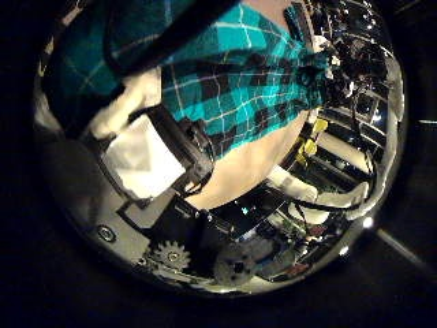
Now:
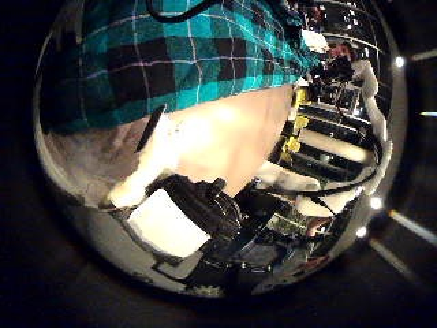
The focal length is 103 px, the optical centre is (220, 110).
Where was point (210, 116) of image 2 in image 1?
[242, 151]
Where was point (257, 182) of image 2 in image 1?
[267, 182]
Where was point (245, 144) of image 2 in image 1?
[260, 159]
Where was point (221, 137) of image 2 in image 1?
[246, 158]
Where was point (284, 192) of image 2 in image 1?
[287, 193]
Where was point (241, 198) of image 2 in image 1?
[252, 194]
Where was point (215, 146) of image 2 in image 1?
[242, 163]
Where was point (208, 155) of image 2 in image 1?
[238, 168]
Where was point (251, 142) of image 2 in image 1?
[265, 158]
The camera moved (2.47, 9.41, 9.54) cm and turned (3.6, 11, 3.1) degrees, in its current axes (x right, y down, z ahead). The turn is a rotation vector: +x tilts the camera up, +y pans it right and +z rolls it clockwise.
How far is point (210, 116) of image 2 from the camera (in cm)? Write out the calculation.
In image 1: (242, 151)
Lens distortion: small
With the camera's turn undone = (242, 151) rotated by (-3.6, -11, -3.1) degrees = (225, 157)
Shift in y = 157 − 116 = 41 px
Pixels from centre = 157 − 110 = 47 px
Depth = (focal length × move down − pixels from centre × move ahead) / shift = (103 × 9.41 − 47 × 9.54) / 41 = (969.23 − 448.38) / 41 = 520.85 / 41 = 12.7 cm
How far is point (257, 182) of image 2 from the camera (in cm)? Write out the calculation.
In image 1: (267, 182)
Lens distortion: too large to triangulate
Depth ≈ 45.0 cm
